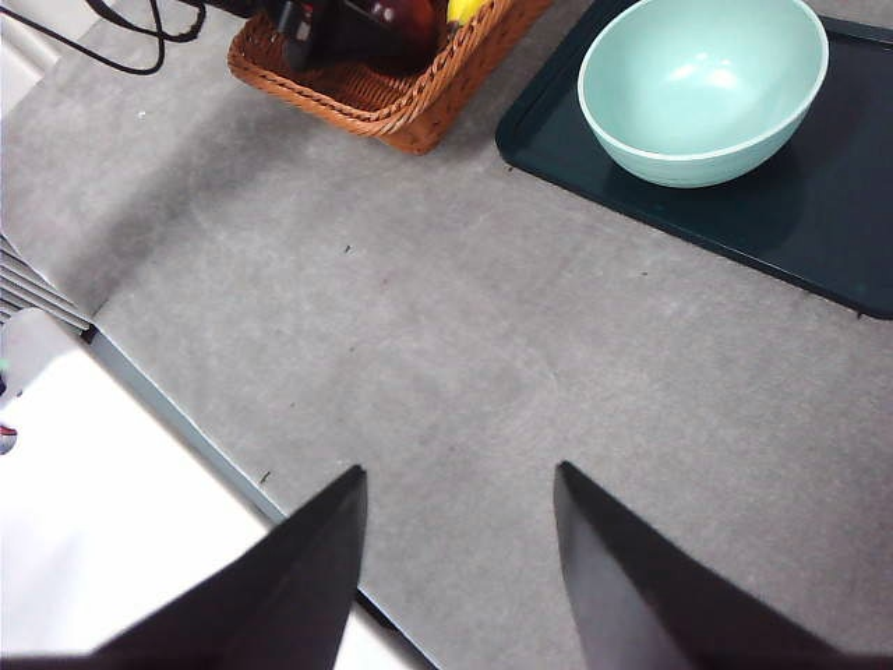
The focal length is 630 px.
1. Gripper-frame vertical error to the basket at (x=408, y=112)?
The TCP, moving up or down in the end effector's frame to center on the basket at (x=408, y=112), needs to go 5.9 cm up.
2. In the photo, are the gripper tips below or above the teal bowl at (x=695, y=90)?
The gripper tips appear below the teal bowl at (x=695, y=90) in the photo.
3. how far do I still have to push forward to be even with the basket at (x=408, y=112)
29.4 cm from the fingertips.
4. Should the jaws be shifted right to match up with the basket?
no
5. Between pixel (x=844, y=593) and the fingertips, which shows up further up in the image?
In the image, the fingertips appear further up.
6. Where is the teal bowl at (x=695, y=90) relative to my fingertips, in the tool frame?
It's 14.1 cm right, 7.1 cm up and 29.9 cm forward.
